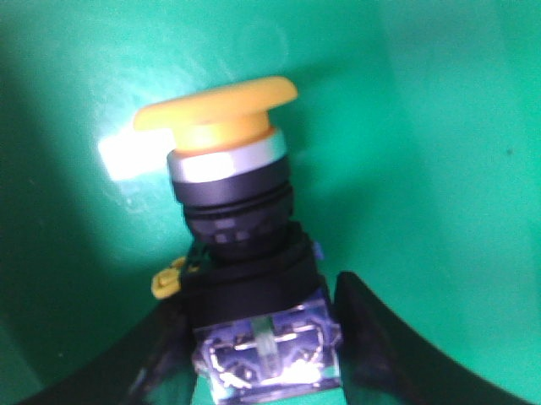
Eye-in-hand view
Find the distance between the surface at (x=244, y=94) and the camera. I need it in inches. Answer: 3.6 in.
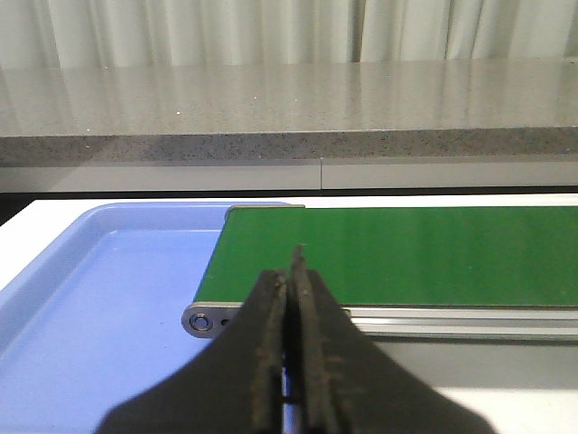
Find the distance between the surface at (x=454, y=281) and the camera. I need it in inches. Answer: 12.5 in.
